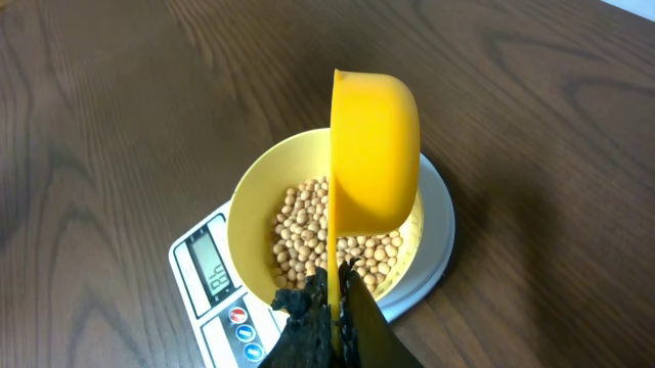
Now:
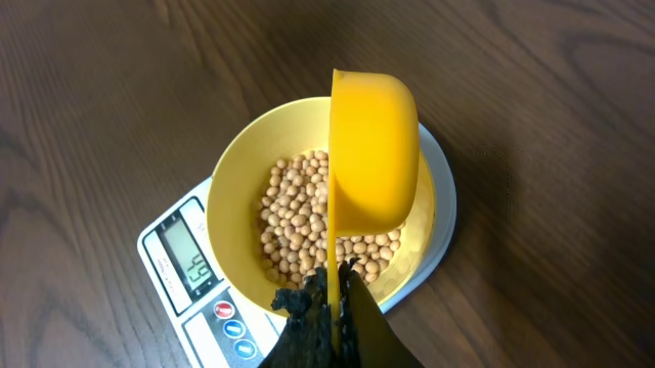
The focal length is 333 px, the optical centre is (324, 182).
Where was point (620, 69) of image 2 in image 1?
[621, 109]
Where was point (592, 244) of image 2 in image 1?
[591, 274]
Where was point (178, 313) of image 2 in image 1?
[198, 316]
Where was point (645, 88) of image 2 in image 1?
[646, 127]
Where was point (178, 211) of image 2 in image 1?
[206, 225]
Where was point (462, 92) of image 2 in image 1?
[467, 128]
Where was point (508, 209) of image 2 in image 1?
[507, 236]
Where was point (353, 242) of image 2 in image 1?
[354, 256]
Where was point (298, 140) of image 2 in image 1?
[312, 166]
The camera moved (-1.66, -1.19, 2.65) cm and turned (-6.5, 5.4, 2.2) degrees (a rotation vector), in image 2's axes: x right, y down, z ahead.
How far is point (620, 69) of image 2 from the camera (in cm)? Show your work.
Match in image 1: (621, 109)
Lens distortion: small
Without the rotation = (621, 109) rotated by (6.5, -5.4, -2.2) degrees = (574, 65)
Disparity in x = 574 − 620 = -46 px
Pixels from centre = 574 − 324 = 250 px
Depth = (focal length × move right − pixels from centre × move ahead) ÷ disparity = (333 × (-1.66) − 250 × 2.65) ÷ (-46) = (-552.78 − 662.5) ÷ (-46) = -1215.28 ÷ (-46) = 26.4 cm
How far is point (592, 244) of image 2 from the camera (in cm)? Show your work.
Match in image 1: (591, 274)
Lens distortion: small
Without the rotation = (591, 274) rotated by (6.5, -5.4, -2.2) degrees = (540, 221)
Disparity in x = 540 − 592 = -52 px
Pixels from centre = 540 − 324 = 216 px
Depth = (focal length × move right − pixels from centre × move ahead) ÷ disparity = (333 × (-1.66) − 216 × 2.65) ÷ (-52) = (-552.78 − 572.4) ÷ (-52) = -1125.18 ÷ (-52) = 21.6 cm
